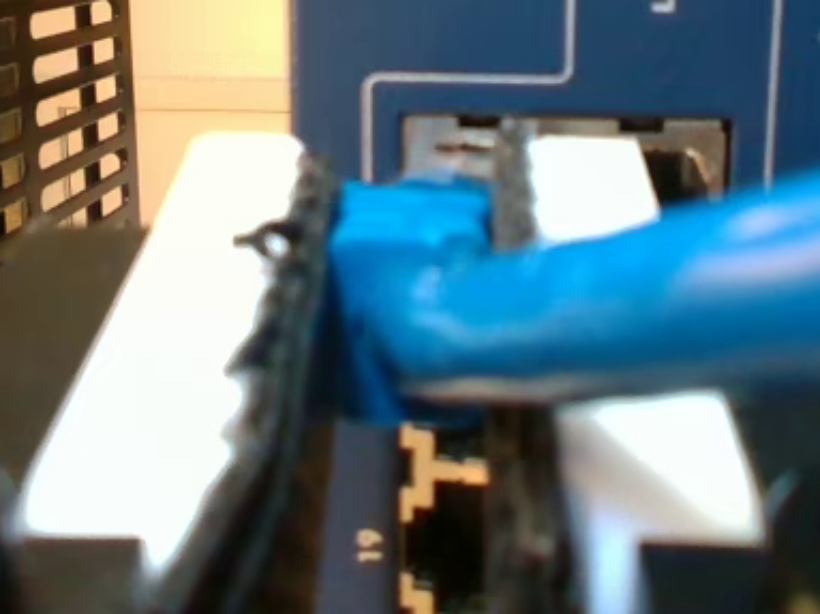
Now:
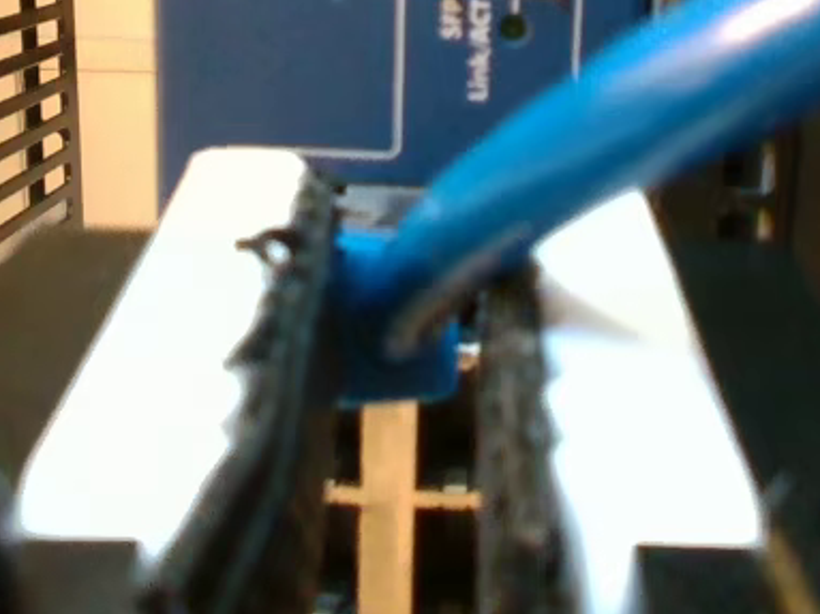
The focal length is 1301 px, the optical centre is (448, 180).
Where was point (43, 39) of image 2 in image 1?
[93, 59]
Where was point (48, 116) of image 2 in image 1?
[98, 138]
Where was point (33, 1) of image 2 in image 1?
[82, 20]
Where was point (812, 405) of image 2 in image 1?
on the gripper
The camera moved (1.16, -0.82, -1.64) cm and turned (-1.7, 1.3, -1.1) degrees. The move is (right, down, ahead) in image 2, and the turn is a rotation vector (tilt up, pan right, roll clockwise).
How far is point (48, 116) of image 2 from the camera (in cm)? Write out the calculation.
Same point in image 1: (98, 138)
Lens distortion: small
With the camera's turn undone = (98, 138) rotated by (1.7, -1.3, 1.1) degrees = (67, 92)
Parallax in y = 92 - 116 = -24 px
Pixels from centre = 92 - 180 = -88 px
Depth = (focal length * move down - pixels from centre * move ahead) / parallax = (1301 * (-0.82) - (-88) * (-1.64)) / (-24) = (-1066.82 - 144.32) / (-24) = -1211.14 / (-24) = 50.5 cm
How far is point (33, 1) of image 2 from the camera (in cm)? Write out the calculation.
Same point in image 1: (82, 20)
Lens distortion: small
With the camera's turn undone = (82, 20) rotated by (1.7, -1.3, 1.1) degrees = (52, -28)
Parallax in y = -28 - 1 = -29 px
Pixels from centre = -28 - 180 = -208 px
Depth = (focal length * move down - pixels from centre * move ahead) / parallax = (1301 * (-0.82) - (-208) * (-1.64)) / (-29) = (-1066.82 - 341.12) / (-29) = -1407.94 / (-29) = 48.5 cm
